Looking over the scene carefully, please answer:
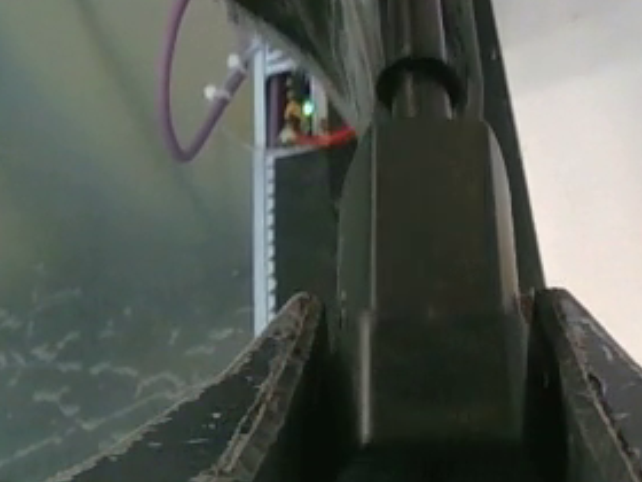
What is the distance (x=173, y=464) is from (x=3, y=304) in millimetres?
543

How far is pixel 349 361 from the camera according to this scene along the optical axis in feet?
0.37

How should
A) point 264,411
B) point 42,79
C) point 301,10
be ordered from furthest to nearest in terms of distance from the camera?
1. point 42,79
2. point 301,10
3. point 264,411

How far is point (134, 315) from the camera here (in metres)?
0.56

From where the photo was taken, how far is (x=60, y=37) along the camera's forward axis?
721 mm

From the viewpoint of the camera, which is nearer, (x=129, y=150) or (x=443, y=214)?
(x=443, y=214)

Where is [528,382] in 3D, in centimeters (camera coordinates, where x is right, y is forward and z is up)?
(2.3, 11.0, -1.6)

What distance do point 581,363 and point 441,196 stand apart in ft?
0.10

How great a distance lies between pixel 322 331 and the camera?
0.426 ft

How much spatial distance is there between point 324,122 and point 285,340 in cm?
47.7

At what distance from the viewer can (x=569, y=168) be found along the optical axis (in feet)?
1.73

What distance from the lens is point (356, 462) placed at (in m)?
0.11

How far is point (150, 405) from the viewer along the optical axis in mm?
530

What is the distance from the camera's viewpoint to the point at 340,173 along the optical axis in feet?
1.87

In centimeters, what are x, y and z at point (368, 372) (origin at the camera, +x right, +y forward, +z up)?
(0.5, 10.9, -1.4)

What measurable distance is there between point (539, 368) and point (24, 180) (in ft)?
1.89

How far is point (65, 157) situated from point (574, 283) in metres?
0.34

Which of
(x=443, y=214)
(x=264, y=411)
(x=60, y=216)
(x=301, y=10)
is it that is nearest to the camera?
(x=264, y=411)

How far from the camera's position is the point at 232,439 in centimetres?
9.2

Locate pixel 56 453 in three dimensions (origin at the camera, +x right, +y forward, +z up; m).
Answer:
(-0.134, 0.533, -0.108)

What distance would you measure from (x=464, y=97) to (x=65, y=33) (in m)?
0.61

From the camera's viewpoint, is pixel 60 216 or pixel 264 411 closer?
pixel 264 411

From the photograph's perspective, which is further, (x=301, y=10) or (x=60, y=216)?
(x=60, y=216)
